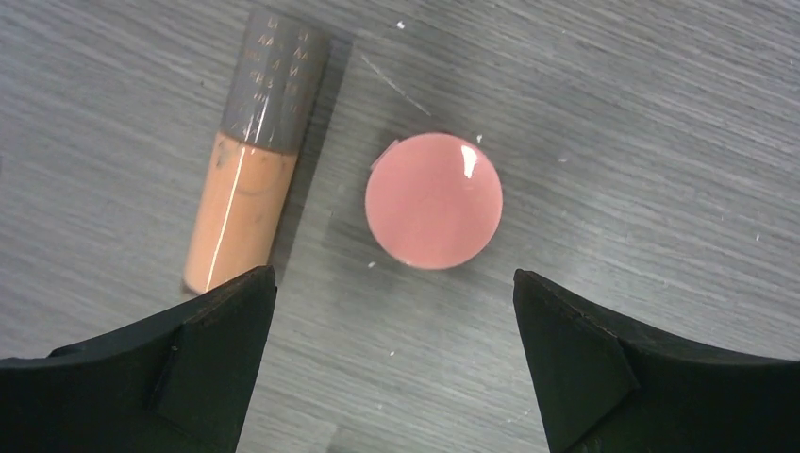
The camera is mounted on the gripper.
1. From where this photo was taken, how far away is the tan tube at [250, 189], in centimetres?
15.3 centimetres.
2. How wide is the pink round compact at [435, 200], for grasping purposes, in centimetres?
5.5 centimetres.
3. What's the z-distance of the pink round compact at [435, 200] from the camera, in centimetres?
16.2 centimetres.
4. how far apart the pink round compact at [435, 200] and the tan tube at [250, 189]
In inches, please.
2.8 inches.
